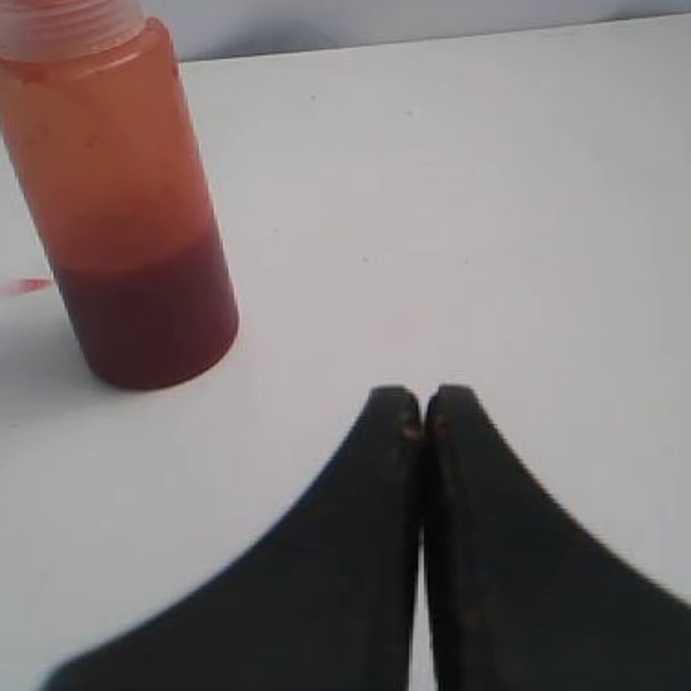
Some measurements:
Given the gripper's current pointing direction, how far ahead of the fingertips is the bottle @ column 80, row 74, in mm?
220 mm
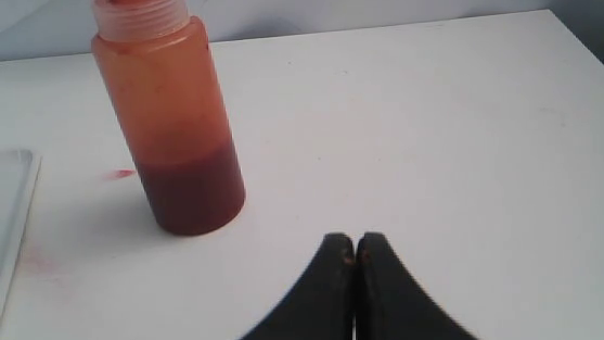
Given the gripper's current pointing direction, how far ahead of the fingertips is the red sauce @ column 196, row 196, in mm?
246 mm
